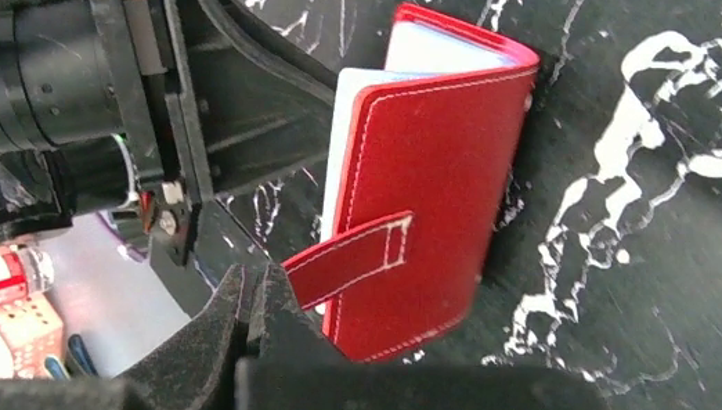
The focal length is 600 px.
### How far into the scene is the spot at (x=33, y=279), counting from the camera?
Depth: 74.0 centimetres.

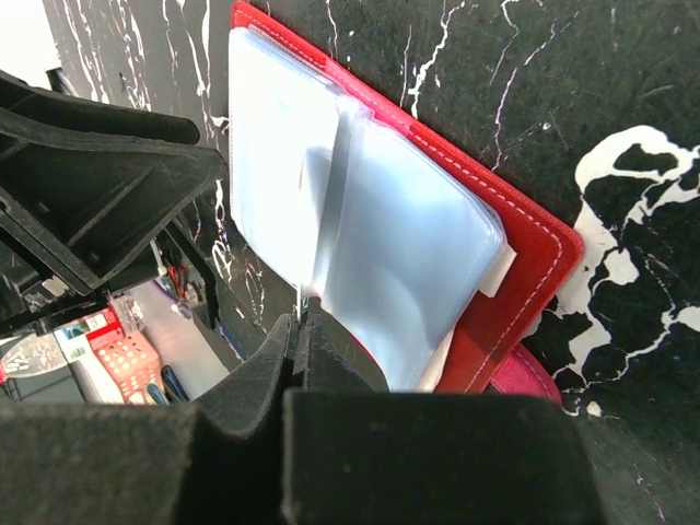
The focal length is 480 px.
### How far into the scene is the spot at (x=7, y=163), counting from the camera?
Depth: 16.6 centimetres.

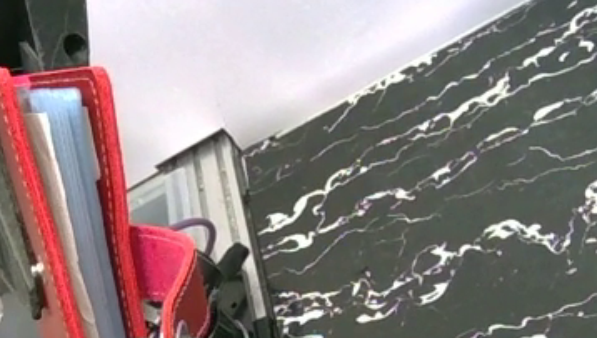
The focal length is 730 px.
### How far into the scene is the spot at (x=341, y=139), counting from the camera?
Depth: 76.6 centimetres.

